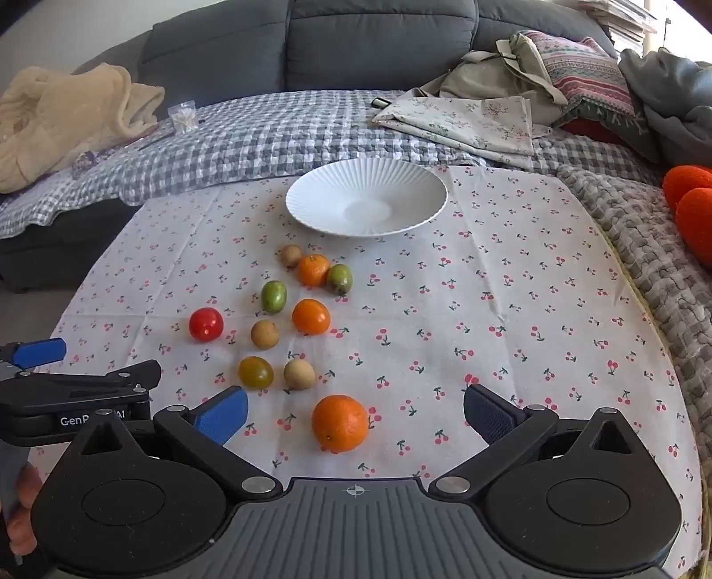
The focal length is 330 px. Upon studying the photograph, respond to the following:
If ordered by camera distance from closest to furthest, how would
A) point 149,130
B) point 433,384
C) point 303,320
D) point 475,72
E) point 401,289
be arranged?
point 433,384
point 303,320
point 401,289
point 475,72
point 149,130

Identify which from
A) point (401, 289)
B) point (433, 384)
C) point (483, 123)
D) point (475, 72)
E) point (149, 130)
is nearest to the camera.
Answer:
point (433, 384)

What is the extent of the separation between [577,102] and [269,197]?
2.182 ft

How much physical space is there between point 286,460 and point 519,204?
0.464 metres

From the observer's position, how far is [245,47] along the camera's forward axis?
31.27 inches

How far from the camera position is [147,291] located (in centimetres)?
38.4

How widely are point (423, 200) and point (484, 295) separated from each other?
0.166 metres

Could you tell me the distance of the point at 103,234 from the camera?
638mm

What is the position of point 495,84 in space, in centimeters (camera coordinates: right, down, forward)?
(34.1, -55.0, 62.8)

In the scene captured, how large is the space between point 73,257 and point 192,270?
705 millimetres

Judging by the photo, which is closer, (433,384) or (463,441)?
(463,441)

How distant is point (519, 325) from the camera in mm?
310

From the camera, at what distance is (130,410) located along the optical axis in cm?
14.5

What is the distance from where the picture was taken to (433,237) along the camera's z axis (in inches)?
16.32

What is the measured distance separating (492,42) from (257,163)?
2.777 ft

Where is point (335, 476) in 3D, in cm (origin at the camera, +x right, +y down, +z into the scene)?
(-1.6, 12.7, 22.9)

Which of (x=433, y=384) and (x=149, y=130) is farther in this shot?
(x=149, y=130)

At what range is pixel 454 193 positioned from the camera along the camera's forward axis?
48.3 centimetres

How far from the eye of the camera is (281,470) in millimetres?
233

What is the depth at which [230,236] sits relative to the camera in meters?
0.449

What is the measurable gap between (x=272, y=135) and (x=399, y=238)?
0.352 m

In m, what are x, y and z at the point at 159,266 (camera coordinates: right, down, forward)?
(-0.286, -0.061, 0.418)

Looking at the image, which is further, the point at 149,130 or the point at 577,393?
the point at 149,130
